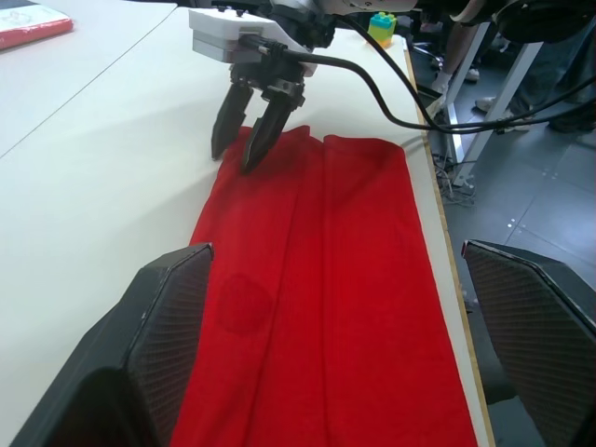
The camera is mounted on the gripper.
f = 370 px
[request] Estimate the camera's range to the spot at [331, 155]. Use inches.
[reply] about 13.5 inches
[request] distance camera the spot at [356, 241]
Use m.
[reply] about 0.265 metres
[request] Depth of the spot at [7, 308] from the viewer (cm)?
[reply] about 21.5 centimetres
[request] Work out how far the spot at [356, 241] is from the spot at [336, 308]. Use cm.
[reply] about 6.0 centimetres
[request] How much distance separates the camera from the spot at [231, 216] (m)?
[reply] about 0.273 metres
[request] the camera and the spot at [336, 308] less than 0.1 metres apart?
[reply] no
